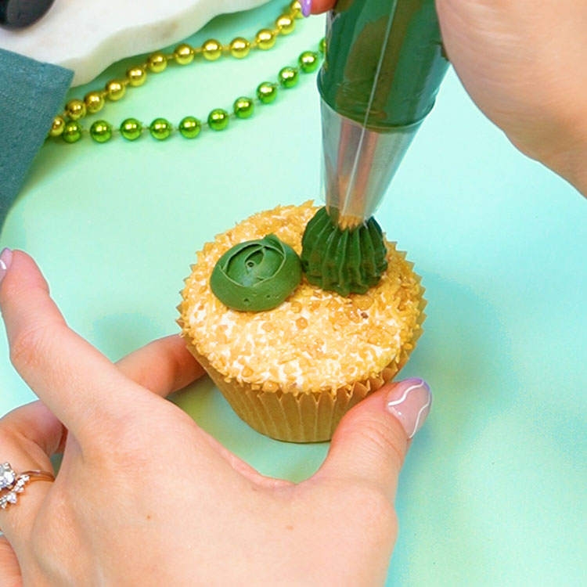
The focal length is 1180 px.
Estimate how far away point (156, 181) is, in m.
0.426
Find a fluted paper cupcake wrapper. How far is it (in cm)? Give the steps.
Location: (302, 405)
Endpoints: (239, 415), (408, 358)
Apparent size = sqrt((408 - 239)^2 + (415 - 358)^2) = 178 px
Actual size: about 5.2 cm
Distance from the camera = focal length * actual size / apparent size = 1180 * 5.2 / 178 = 34.5 cm
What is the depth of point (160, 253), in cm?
40.3
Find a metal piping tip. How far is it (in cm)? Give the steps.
Location: (358, 166)
Endpoints: (343, 228), (367, 128)
Apparent size = sqrt((367 - 343)^2 + (228 - 128)^2) = 103 px
Actual size: about 2.7 cm
Distance from the camera = focal length * actual size / apparent size = 1180 * 2.7 / 103 = 30.9 cm
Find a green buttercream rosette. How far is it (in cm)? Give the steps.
Location: (256, 275)
Endpoints: (212, 290), (299, 260)
Apparent size = sqrt((299 - 212)^2 + (290 - 260)^2) = 92 px
Actual size: about 2.6 cm
Distance from the camera = focal length * actual size / apparent size = 1180 * 2.6 / 92 = 33.3 cm
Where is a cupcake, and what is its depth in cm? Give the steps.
Location: (297, 326)
Endpoints: (182, 291), (405, 359)
Apparent size = sqrt((405 - 182)^2 + (359 - 291)^2) = 233 px
Actual size: about 6.6 cm
Distance from the camera = focal length * actual size / apparent size = 1180 * 6.6 / 233 = 33.4 cm
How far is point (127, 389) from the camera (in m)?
0.290
